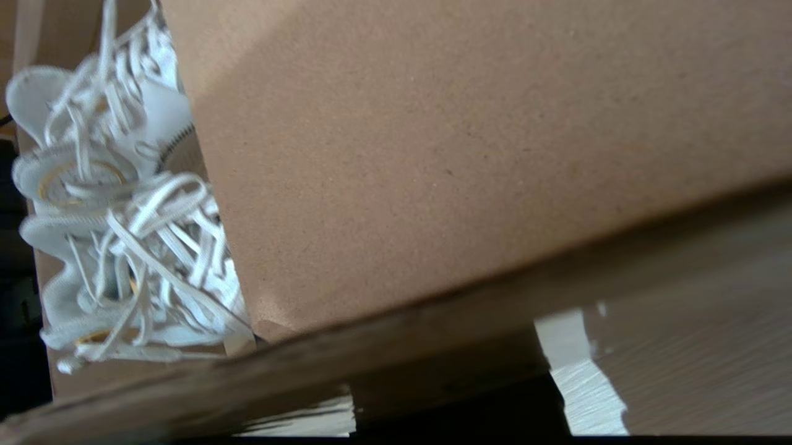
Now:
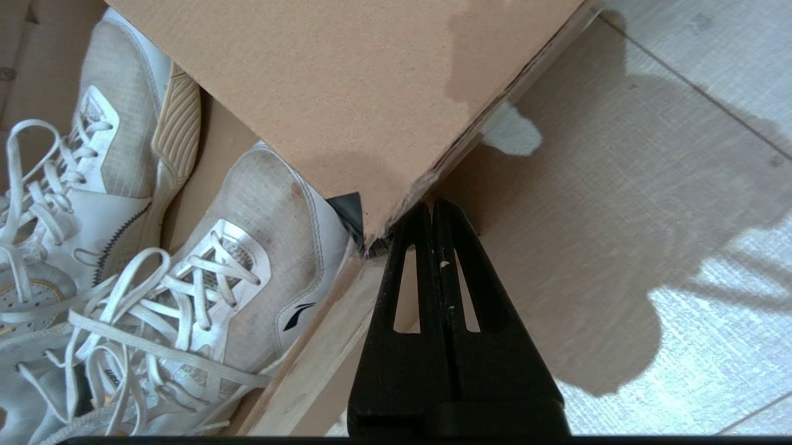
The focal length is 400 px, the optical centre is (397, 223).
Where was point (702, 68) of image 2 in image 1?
out of view
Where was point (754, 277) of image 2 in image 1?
out of view
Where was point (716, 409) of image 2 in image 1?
out of view
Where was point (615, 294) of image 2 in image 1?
out of view
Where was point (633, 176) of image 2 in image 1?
out of view
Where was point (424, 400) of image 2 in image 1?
on the gripper
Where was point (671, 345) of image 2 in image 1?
out of view
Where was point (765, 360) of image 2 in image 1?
out of view
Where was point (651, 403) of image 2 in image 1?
out of view
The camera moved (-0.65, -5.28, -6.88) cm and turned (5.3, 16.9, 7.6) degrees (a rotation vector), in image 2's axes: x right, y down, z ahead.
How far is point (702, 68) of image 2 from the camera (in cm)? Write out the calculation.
Match in image 1: out of view, so can't triangulate
Depth by eye ≈ 16.8 cm
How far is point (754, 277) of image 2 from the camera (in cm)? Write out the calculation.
Match in image 1: out of view, so can't triangulate
Depth by eye ≈ 16.3 cm
